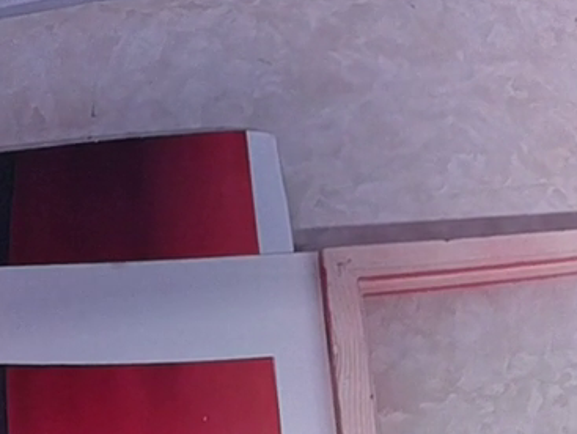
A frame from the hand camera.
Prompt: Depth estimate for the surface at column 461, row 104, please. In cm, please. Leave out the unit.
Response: 32.5

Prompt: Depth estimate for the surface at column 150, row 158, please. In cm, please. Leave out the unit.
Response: 29.0

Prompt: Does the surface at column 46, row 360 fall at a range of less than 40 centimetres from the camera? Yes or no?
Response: Yes

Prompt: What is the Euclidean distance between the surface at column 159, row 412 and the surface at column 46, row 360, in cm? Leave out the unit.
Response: 6.1

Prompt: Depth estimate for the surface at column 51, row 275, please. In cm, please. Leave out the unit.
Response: 26.1

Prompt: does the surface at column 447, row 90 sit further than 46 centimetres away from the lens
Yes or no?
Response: No

